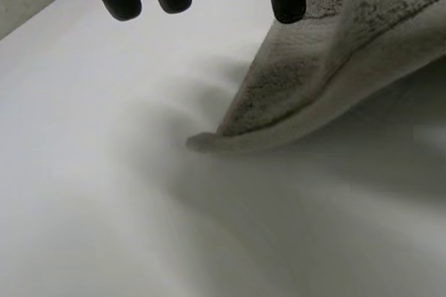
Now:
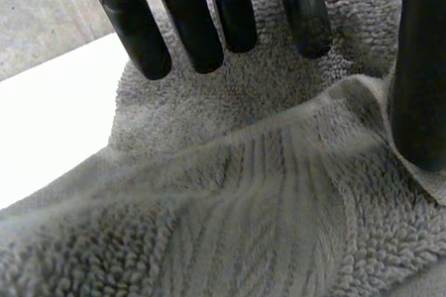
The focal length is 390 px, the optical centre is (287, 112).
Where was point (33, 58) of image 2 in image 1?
[25, 9]
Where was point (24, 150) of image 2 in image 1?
[66, 126]
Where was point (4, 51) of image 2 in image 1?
out of view
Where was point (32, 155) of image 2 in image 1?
[79, 132]
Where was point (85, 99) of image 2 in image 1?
[112, 53]
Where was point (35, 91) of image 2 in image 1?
[45, 49]
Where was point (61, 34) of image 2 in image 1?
out of view
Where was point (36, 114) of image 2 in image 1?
[59, 78]
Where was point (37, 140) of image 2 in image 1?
[76, 111]
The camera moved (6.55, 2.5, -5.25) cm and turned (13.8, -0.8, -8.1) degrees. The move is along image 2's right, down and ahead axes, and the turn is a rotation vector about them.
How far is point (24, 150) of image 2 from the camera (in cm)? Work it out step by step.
In image 1: (66, 126)
Lens distortion: small
With the camera's turn undone = (66, 126) rotated by (-13.8, 0.8, 8.1) degrees = (60, 190)
Disparity in y = 190 - 150 = 40 px
Pixels from centre = 190 - 112 = 78 px
Depth = (focal length * move down - pixels from centre * move ahead) / disparity = (390 * 2.5 - 78 * (-5.25)) / 40 = (975 - (-409.5)) / 40 = 1384.5 / 40 = 34.6 cm
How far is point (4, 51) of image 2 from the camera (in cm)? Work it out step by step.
In image 1: out of view, so can't triangulate
Depth ~ 56.8 cm
